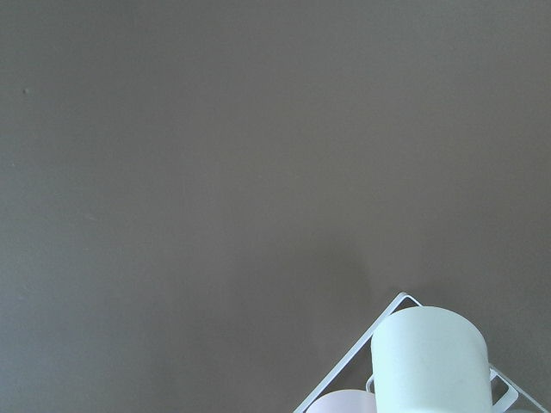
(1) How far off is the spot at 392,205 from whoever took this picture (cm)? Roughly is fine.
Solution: around 32 centimetres
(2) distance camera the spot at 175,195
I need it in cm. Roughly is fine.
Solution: around 33 centimetres
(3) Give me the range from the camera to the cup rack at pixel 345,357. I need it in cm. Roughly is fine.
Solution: around 32 centimetres
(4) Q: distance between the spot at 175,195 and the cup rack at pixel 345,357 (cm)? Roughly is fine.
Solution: around 19 centimetres
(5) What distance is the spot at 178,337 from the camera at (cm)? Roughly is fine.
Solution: around 33 centimetres
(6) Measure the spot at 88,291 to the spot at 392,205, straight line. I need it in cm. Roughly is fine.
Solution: around 26 centimetres
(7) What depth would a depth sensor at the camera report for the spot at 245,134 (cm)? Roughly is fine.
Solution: around 33 centimetres
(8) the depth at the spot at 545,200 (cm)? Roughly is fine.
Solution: around 31 centimetres
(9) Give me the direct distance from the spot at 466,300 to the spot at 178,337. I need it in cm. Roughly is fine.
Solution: around 23 centimetres
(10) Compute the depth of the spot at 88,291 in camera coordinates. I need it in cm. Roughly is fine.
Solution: around 34 centimetres
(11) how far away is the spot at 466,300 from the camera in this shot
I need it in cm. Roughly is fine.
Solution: around 31 centimetres
